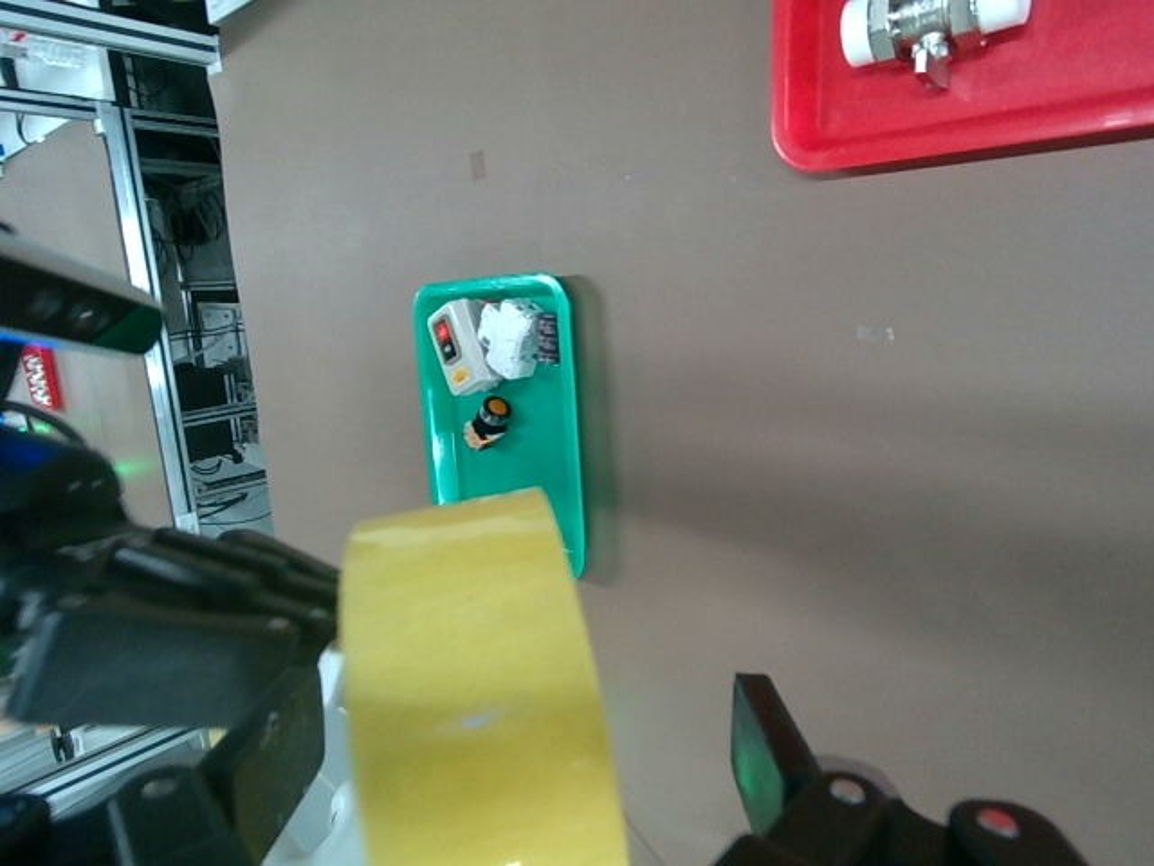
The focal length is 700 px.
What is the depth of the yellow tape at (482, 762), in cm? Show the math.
Actual span ≈ 4.7 cm
Opposite edges: (351, 715), (596, 674)
Apparent span = √((596 - 351)² + (715 - 674)²) = 248 px
Depth = focal length · actual span / apparent span = 700 · 4.7 / 248 = 13.3 cm
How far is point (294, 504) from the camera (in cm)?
130.0
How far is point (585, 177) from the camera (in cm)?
68.6
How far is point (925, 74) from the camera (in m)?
0.443
